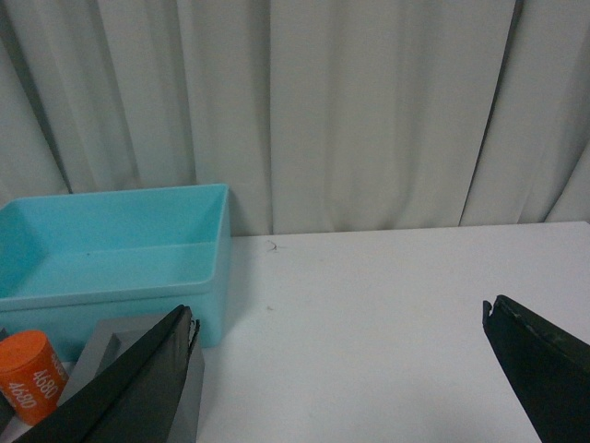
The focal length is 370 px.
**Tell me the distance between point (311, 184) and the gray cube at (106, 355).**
Best guess: 36.2 cm.

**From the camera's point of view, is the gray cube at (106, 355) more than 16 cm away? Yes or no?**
Yes.

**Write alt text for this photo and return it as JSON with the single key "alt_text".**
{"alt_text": "Gripper view of a white table with a teal bin, an orange cylinder and a gray boxy object on the left, in front of a pale curtain."}

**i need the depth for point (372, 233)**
Maybe 62.4 cm.

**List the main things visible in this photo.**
Teal bin, orange cylinder, gray boxy object, white table, pale curtain, black gripper fingers

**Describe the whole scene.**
A white tabletop stands in front of a pale curtain, with a teal open bin on its left side. An orange cylinder with white lettering and a gray boxy object sit in front of the bin, while the right side of the table is empty. Two black gripper fingers reach in from the lower part of the view.

